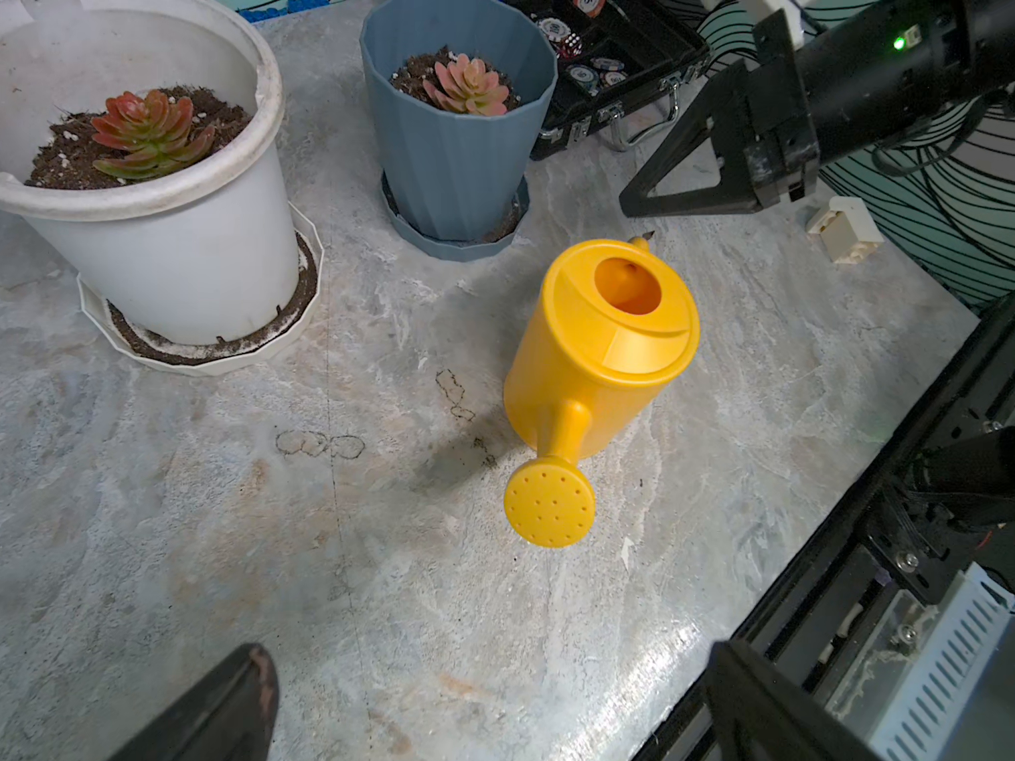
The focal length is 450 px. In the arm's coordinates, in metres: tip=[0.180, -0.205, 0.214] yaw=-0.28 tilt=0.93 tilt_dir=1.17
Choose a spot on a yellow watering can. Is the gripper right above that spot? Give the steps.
Yellow watering can: pixel (614, 330)
Spot straight below the gripper: (441, 650)
Gap right in the picture ≈ 0.074 m
Gap up in the picture ≈ 0.138 m
Picture right, in the arm's axes = (cos(yaw), sin(yaw)) = (cos(-0.28), sin(-0.28)) = (0.961, -0.276)
Picture up, in the arm's axes = (-sin(yaw), cos(yaw)) = (0.276, 0.961)
Move = gap right * picture right + gap up * picture up = 0.074 * (0.961, -0.276) + 0.138 * (0.276, 0.961) = (0.109, 0.112) m
Target = tip + move = (0.180, -0.205) + (0.109, 0.112) = (0.289, -0.093) m
Length of the move = sqrt(0.109^2 + 0.112^2) = 0.156 m
Lined up (within 0.02 m)? 0.156 >= 0.02, so no
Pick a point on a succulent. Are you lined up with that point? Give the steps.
Succulent: pixel (145, 126)
Spot straight below the gripper: (441, 650)
Gap right in the picture ≈ -0.185 m
Gap up in the picture ≈ 0.253 m
Picture right, in the arm's axes = (cos(yaw), sin(yaw)) = (cos(-0.28), sin(-0.28)) = (0.961, -0.276)
Picture up, in the arm's axes = (-sin(yaw), cos(yaw)) = (0.276, 0.961)
Move = gap right * picture right + gap up * picture up = -0.185 * (0.961, -0.276) + 0.253 * (0.276, 0.961) = (-0.108, 0.294) m
Target = tip + move = (0.180, -0.205) + (-0.108, 0.294) = (0.072, 0.089) m
Length of the move = sqrt((-0.108)^2 + 0.294^2) = 0.313 m
Lined up (within 0.02 m)? 0.313 >= 0.02, so no
